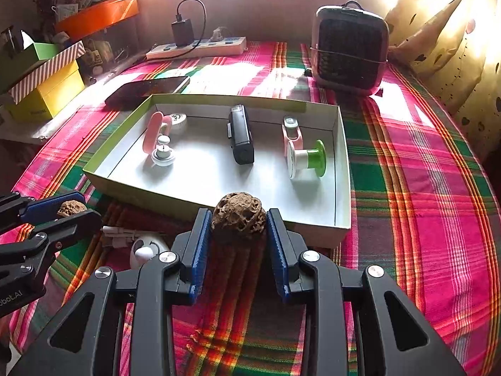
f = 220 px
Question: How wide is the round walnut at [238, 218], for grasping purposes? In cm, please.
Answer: I'd say 3 cm.

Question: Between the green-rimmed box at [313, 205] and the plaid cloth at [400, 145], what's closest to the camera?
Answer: The nearer one is the green-rimmed box.

